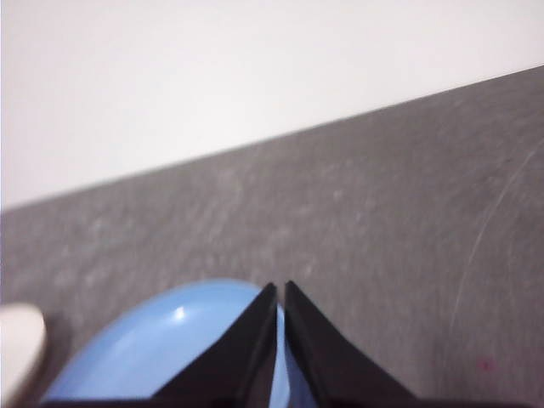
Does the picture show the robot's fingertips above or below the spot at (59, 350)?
Above
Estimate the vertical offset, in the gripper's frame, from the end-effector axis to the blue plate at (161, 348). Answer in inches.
6.3 inches down
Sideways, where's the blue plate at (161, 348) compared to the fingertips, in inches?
3.9 inches left
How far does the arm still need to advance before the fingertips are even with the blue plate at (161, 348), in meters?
About 0.154 meters
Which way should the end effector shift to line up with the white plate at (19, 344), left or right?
Left
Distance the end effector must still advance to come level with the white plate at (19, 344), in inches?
About 8.2 inches
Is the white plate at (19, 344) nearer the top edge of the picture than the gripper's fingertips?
No
